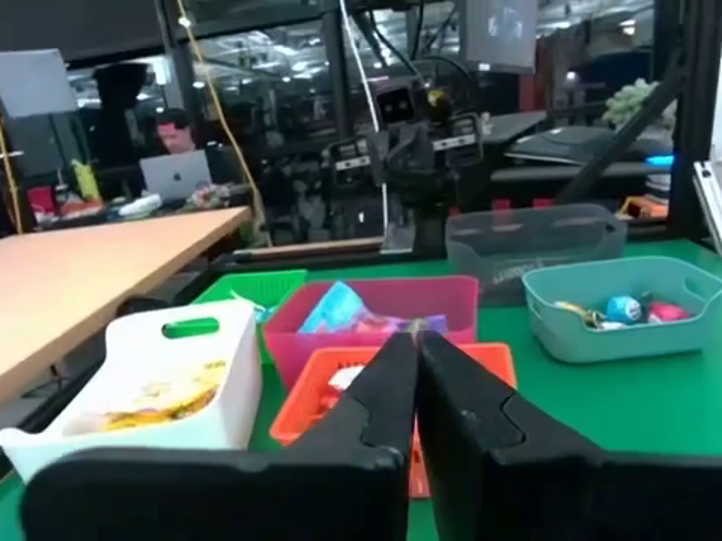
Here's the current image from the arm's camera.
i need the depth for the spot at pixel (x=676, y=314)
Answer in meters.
0.442 meters
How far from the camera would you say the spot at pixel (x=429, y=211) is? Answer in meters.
0.737 meters
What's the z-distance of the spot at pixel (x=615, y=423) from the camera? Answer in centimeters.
35.3 centimeters
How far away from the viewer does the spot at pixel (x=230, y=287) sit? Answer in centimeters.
61.7 centimeters
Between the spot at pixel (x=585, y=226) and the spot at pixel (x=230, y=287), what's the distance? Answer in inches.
18.3 inches
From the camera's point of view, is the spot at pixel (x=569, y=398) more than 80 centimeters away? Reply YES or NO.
NO
